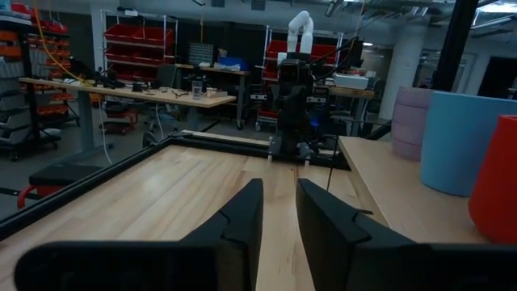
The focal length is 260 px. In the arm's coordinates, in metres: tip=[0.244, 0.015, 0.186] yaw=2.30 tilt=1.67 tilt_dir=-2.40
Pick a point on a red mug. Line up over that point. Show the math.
Red mug: pixel (497, 182)
Going straight down, the gripper lands: below the picture
Offset right in the picture ~ 0.162 m
Offset up in the picture ~ 0.074 m
Picture right, in the arm's axes = (cos(yaw), sin(yaw)) = (cos(2.30), sin(2.30)) = (-0.666, 0.746)
Picture up, in the arm's axes = (-sin(yaw), cos(yaw)) = (-0.746, -0.666)
Move = offset right * picture right + offset up * picture up = 0.162 * (-0.666, 0.746) + 0.074 * (-0.746, -0.666) = (-0.163, 0.072) m
New position = tip + move = (0.244, 0.015) + (-0.163, 0.072) = (0.081, 0.087) m
Distance to move = sqrt((-0.163)**2 + 0.072**2) = 0.178 m
Lined up before moving (within 0.02 m)? 0.178 >= 0.02, so no
